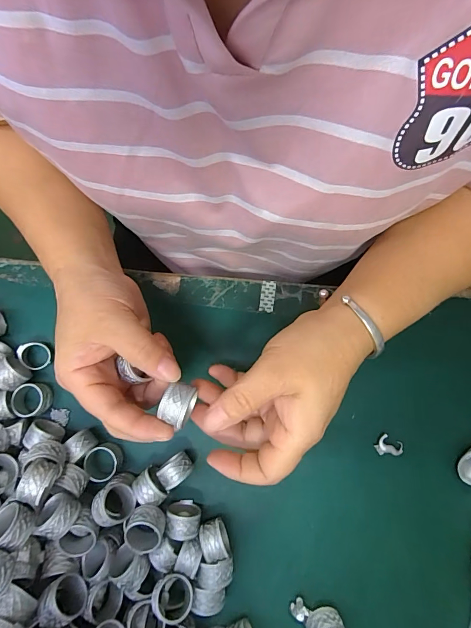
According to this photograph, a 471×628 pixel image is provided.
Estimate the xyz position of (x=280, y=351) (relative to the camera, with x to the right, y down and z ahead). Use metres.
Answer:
(0.027, 0.022, 0.207)

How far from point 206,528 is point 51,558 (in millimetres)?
116

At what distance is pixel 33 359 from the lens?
12.71 inches

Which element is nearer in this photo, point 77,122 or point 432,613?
point 77,122

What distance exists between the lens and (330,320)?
21.3 centimetres

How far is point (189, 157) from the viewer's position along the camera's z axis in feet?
0.682

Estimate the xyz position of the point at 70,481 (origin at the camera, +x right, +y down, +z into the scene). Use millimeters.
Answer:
(-127, 129, 279)

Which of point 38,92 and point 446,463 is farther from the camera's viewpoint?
point 446,463

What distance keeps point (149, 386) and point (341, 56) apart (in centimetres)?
22.1

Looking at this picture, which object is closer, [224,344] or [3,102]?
[3,102]

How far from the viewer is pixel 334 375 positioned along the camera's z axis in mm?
205

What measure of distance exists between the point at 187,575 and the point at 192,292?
221 mm

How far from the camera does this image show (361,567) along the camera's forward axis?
11.35 inches

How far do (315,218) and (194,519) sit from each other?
0.797 feet

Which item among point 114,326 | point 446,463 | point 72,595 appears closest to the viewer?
point 114,326

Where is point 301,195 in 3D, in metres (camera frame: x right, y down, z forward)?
(0.039, -0.070, 0.205)

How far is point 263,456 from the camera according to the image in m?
0.222

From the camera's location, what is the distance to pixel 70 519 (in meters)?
0.263

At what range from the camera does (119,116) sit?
188 mm

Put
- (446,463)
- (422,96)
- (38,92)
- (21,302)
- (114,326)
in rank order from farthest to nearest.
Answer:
(21,302), (446,463), (114,326), (38,92), (422,96)

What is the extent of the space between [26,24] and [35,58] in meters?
0.013

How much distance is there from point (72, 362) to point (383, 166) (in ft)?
0.692

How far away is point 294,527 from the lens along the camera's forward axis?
0.300 m
